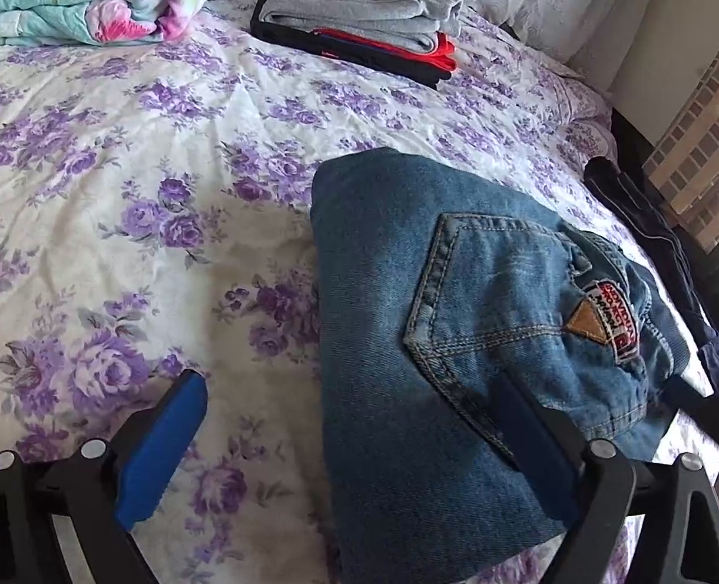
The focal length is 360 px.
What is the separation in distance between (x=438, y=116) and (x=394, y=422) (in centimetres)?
38.2

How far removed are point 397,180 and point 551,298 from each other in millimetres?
84

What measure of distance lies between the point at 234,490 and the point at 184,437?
0.089 feet

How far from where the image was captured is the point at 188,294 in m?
0.134

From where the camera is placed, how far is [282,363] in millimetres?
141

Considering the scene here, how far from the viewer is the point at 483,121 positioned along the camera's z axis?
0.462 m

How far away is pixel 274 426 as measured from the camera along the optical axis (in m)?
0.124

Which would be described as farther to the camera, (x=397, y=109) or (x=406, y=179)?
(x=397, y=109)

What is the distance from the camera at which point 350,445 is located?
103mm

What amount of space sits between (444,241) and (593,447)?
93 millimetres

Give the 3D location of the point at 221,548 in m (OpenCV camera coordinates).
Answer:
(-0.042, 0.082, 0.088)

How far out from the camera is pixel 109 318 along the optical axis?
10.8cm

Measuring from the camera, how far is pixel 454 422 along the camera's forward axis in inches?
4.13

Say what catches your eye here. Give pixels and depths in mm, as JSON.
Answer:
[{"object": "blue denim jeans", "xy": [426, 359], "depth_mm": 115}, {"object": "bedspread", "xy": [115, 194], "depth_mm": 135}]

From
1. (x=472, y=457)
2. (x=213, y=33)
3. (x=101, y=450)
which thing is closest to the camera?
(x=101, y=450)

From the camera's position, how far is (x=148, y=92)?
0.179m

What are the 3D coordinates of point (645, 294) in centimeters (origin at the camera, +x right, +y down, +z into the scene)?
(16.5, 0.4, 16.2)

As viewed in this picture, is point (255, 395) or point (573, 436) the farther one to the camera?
point (255, 395)
